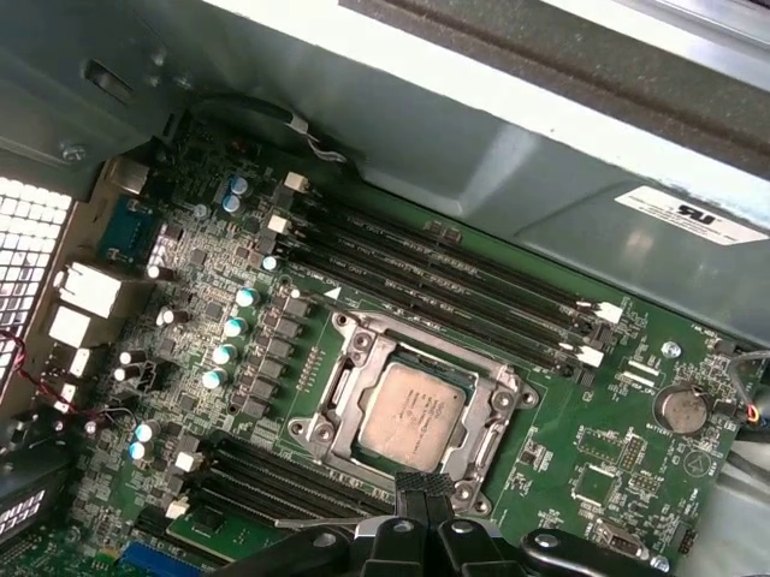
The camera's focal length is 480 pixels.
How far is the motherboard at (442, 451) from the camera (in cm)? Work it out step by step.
Real size ≈ 28.9 cm
Edges: (109, 349), (696, 530)
Size in the image = √((696 - 109)² + (530 - 349)²) = 614 px
Distance = focal length · real size / size in the image = 480 · 28.9 / 614 = 22.6 cm
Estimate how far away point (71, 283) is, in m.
0.20
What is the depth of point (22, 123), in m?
0.14
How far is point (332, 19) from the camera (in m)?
0.07
